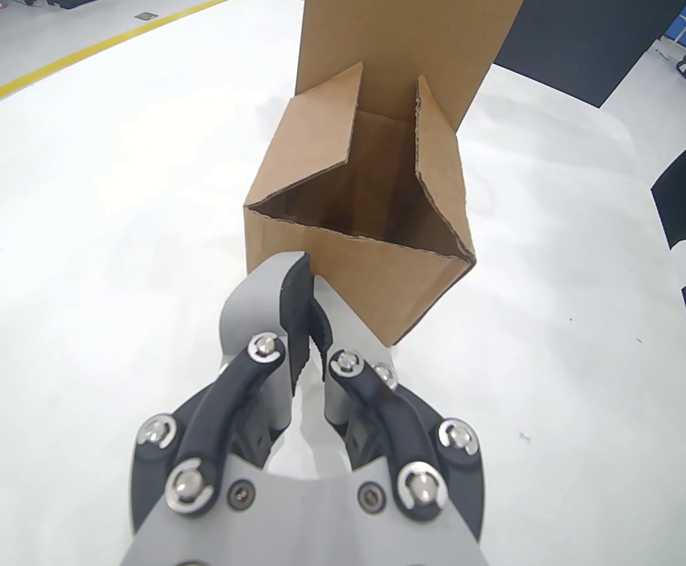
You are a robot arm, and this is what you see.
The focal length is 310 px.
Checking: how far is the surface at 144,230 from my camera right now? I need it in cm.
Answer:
18.3
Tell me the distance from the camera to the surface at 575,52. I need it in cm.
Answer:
79.8
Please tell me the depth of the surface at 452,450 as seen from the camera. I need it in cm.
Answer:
7.2
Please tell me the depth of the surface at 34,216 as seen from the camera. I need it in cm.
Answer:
17.0
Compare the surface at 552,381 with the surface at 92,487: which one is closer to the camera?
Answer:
surface at 92,487
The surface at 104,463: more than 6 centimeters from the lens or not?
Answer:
Yes.
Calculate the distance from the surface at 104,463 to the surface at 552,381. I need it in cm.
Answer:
23.5
